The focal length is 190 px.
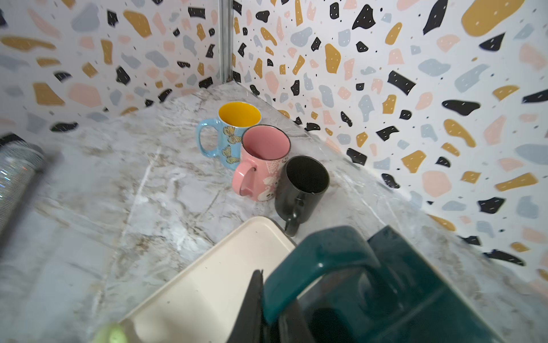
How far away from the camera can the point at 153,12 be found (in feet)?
1.572

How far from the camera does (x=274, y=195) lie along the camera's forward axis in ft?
1.293

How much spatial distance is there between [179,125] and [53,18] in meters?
0.283

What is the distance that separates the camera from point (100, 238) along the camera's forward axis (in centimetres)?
30.1

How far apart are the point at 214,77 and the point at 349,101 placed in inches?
19.30

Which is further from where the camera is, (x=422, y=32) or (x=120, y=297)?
(x=422, y=32)

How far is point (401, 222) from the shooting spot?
0.419m

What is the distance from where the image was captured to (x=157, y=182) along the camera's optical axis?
0.381 metres

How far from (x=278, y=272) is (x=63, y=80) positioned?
62.3cm

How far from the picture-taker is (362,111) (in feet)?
1.544

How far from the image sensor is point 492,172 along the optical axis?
1.187 ft

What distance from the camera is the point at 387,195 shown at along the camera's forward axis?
0.463m

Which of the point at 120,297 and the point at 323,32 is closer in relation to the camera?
the point at 120,297

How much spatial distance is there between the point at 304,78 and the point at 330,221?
36.7cm

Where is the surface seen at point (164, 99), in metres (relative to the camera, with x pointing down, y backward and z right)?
(-0.213, -0.617, -0.338)

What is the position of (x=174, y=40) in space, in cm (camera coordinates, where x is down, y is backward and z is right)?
(-34.5, -54.6, -27.0)

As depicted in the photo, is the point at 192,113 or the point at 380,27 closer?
the point at 380,27
